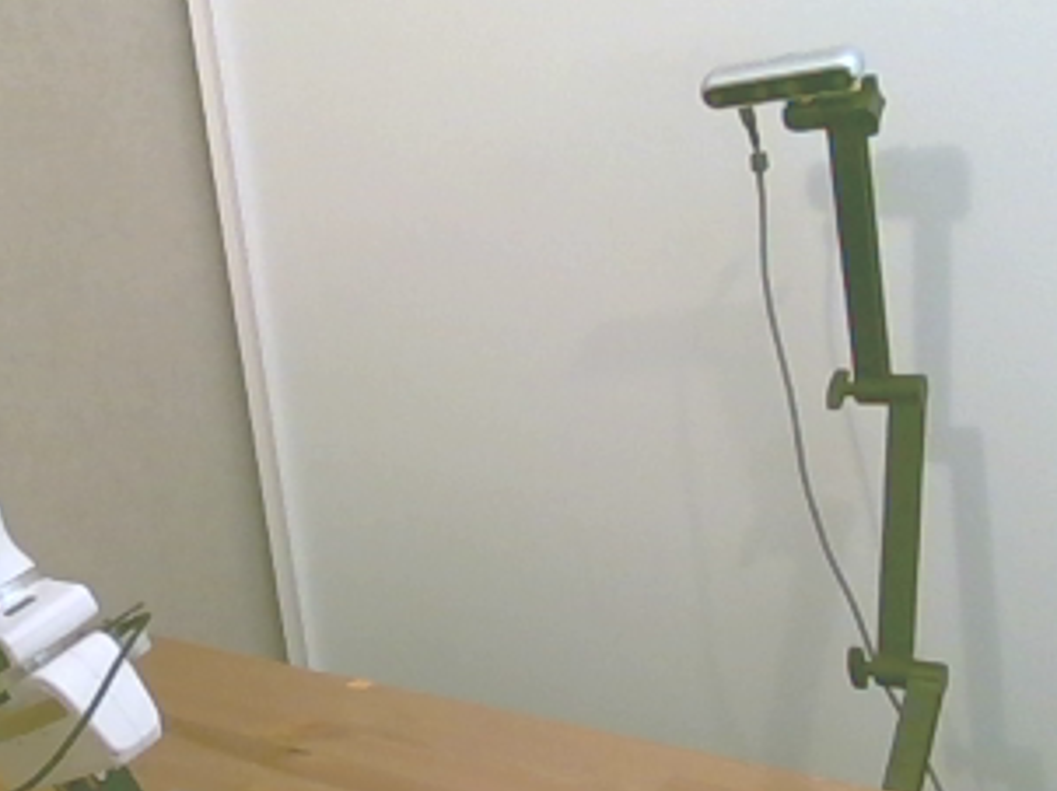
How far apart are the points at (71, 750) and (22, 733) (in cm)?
5.9
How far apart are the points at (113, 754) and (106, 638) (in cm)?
6.7
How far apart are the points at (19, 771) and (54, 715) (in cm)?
10.1
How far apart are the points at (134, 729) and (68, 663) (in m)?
0.054
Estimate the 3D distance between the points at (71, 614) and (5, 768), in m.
0.177
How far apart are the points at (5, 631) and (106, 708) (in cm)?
7.5
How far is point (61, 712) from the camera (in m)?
0.824
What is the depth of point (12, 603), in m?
0.839
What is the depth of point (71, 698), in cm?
78.8
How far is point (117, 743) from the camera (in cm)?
79.0
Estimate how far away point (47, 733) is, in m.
0.848
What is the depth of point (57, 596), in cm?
82.7
